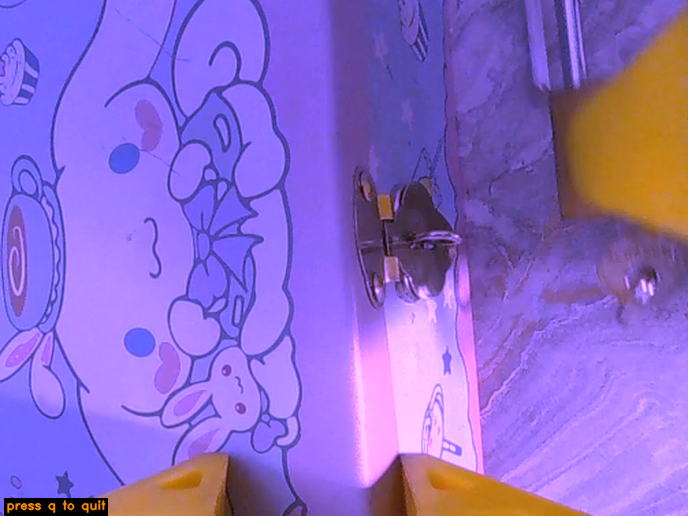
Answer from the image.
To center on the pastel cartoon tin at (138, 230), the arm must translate left.
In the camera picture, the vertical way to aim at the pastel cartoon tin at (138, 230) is up.
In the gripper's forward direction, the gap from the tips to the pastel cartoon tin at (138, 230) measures 26mm.
